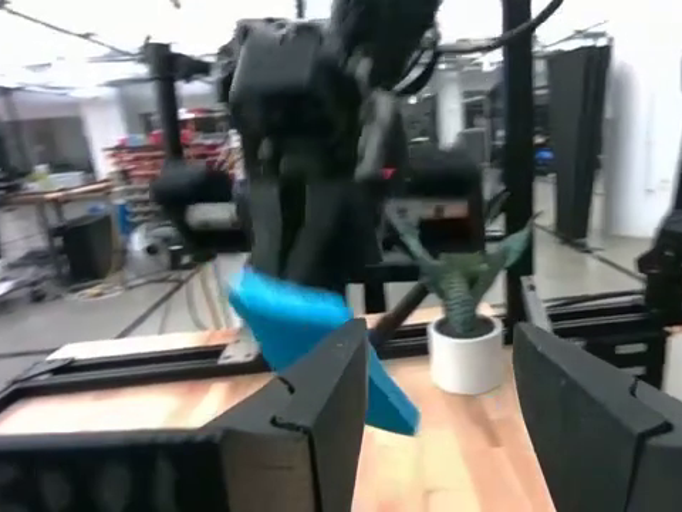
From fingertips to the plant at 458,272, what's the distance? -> ~41.8 cm
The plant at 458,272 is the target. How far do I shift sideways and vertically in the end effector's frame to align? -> right by 5.1 cm, down by 13.8 cm
